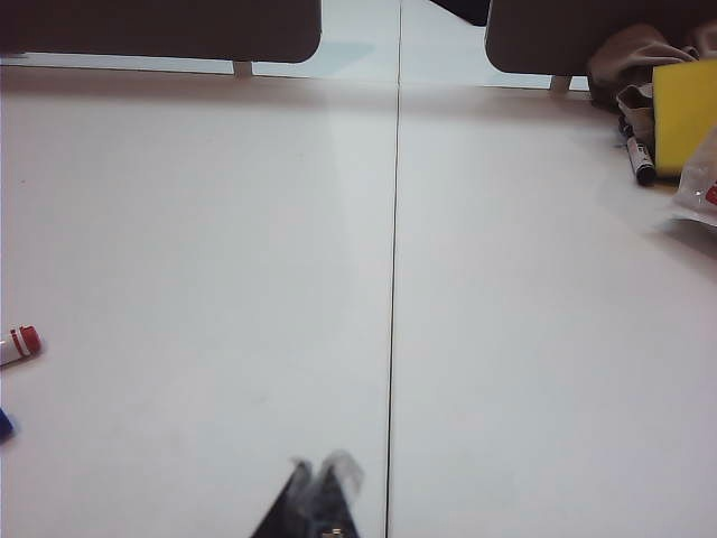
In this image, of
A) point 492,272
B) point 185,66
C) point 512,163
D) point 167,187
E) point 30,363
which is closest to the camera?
point 30,363

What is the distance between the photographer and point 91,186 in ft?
1.379

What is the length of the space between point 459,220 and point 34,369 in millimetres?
292

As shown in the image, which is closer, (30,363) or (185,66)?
(30,363)

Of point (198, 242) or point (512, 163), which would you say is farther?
point (512, 163)

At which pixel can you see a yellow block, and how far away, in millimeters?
(683,116), 443 millimeters

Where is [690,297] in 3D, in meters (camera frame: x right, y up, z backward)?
(0.210, -0.019, -0.330)

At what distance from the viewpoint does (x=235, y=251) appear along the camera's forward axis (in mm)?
354

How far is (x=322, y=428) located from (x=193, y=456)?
58 millimetres

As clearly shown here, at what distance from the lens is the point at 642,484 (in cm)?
22.4

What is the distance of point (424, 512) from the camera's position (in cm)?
21.0

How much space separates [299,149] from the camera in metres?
0.490

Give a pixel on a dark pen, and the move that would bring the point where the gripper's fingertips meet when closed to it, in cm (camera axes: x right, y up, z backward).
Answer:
[639, 160], offset (25.6, 13.4, -36.7)

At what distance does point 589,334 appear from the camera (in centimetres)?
29.9

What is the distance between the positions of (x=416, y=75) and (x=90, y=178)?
0.438 meters

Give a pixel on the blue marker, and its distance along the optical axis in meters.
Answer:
(6, 424), 0.229 meters

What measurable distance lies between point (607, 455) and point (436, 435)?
78mm

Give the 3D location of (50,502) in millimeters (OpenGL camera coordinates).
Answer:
(-128, -96, -208)

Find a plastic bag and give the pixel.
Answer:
[706,181]

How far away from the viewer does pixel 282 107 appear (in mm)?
581

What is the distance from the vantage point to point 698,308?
0.321 metres
